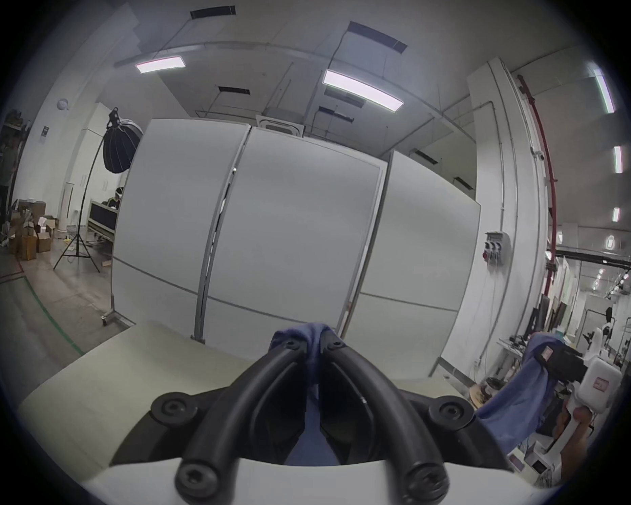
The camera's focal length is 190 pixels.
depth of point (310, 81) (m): 4.0
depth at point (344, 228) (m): 1.3
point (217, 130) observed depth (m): 1.1
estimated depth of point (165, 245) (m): 1.1
